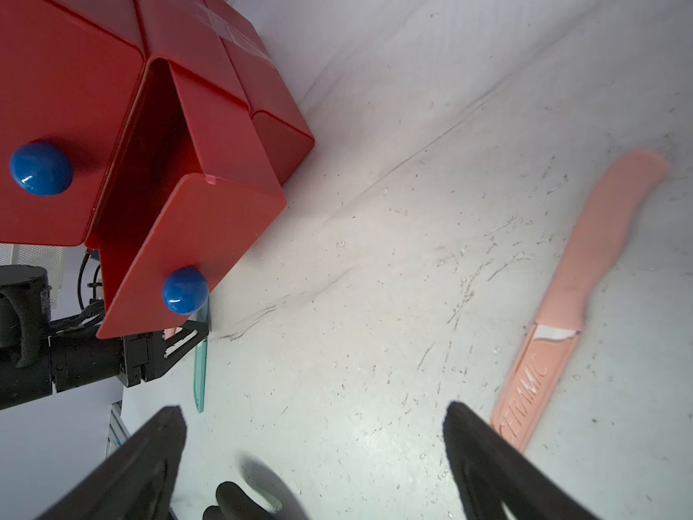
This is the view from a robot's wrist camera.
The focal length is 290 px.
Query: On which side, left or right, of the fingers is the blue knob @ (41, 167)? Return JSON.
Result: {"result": "left"}
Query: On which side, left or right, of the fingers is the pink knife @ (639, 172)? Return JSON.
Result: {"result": "right"}
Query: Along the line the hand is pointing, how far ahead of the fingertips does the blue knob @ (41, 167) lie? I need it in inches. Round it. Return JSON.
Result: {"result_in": 5}
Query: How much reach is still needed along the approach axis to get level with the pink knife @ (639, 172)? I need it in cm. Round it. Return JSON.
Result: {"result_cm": 8}
